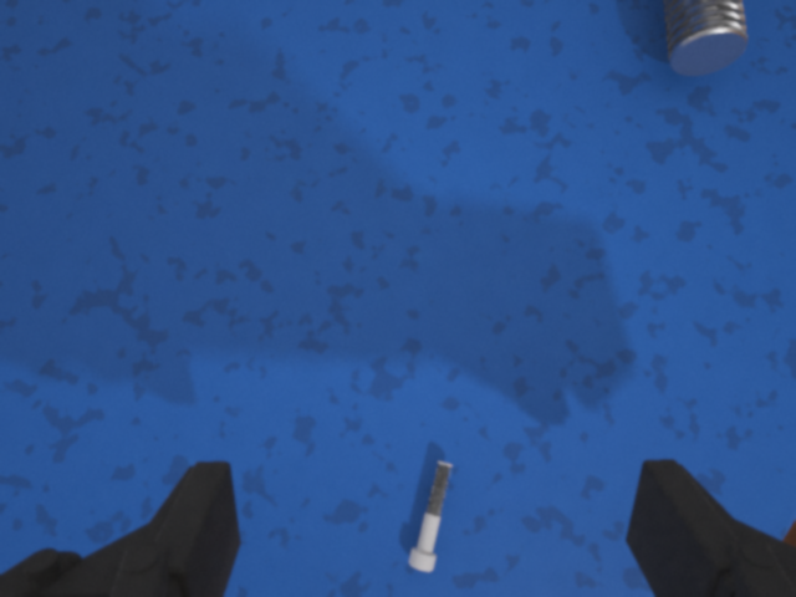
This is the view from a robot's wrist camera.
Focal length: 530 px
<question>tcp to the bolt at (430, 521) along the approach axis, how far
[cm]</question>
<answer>1.6</answer>
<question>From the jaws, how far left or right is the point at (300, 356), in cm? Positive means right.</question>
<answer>-3.5</answer>
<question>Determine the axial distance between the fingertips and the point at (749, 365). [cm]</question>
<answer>4.0</answer>
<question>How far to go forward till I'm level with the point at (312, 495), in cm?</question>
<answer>2.5</answer>
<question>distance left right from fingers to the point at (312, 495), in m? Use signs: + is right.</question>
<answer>-0.030</answer>
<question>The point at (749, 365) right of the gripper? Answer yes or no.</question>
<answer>yes</answer>
